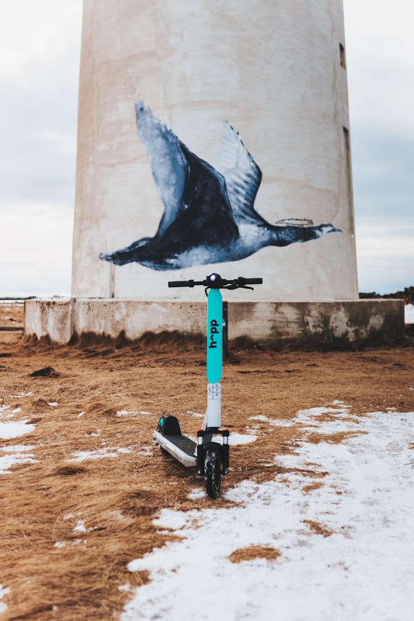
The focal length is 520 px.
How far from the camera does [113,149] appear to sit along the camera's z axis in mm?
9078

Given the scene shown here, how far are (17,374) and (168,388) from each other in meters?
2.21

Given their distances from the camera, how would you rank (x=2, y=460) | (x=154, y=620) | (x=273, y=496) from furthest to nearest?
(x=2, y=460) → (x=273, y=496) → (x=154, y=620)

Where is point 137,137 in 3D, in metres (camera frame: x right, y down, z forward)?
(-1.17, -2.92, 8.84)

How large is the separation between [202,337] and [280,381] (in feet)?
7.16

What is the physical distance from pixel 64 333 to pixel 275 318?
140 inches

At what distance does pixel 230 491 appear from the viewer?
2.55 m

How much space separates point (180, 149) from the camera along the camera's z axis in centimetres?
854

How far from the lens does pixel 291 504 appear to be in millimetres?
2369

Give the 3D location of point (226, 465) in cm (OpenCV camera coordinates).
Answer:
(9, 76, 255)

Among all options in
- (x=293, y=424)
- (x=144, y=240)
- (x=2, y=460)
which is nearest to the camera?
(x=2, y=460)

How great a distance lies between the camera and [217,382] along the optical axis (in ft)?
8.88

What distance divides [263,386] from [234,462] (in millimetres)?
2634

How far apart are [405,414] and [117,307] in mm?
5094

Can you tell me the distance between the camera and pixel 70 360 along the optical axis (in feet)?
24.7

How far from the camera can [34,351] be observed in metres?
8.70

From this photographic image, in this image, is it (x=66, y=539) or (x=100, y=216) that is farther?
(x=100, y=216)

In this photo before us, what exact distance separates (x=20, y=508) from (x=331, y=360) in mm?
5630

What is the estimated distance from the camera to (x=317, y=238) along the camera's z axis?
8938 mm

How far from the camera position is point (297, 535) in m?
2.06

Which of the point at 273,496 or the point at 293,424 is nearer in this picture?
the point at 273,496

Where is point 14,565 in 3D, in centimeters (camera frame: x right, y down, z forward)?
(-66, 88, 179)
